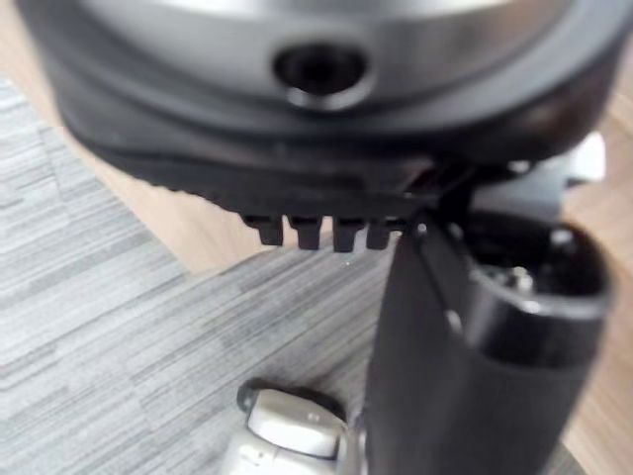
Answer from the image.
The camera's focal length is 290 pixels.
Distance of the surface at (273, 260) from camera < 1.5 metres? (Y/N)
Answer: Y
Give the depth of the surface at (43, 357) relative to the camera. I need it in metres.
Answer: 0.512 metres
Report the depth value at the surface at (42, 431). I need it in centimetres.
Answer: 47.1 centimetres
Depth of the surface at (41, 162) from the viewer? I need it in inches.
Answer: 26.0 inches
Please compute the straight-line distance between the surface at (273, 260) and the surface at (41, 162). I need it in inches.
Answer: 23.2 inches
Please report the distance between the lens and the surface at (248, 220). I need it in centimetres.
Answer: 10.1 centimetres
